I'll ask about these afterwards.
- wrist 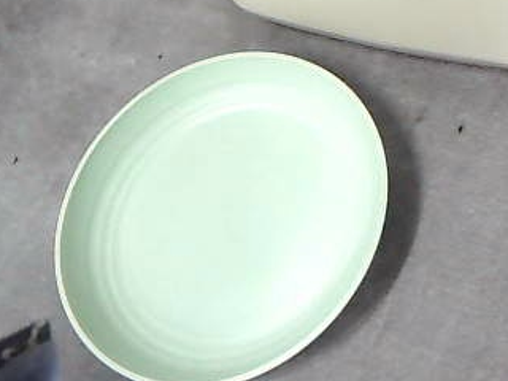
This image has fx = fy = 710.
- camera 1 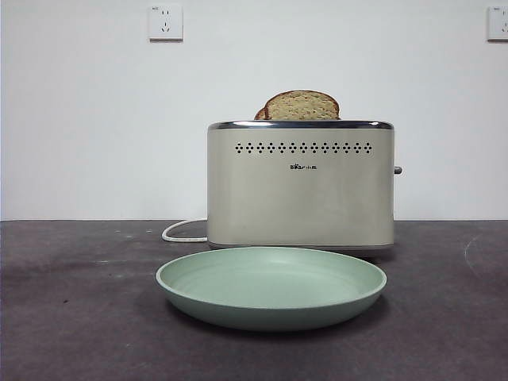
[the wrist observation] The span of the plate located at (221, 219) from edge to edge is 20 cm.
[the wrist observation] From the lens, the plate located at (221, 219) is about 41 cm away.
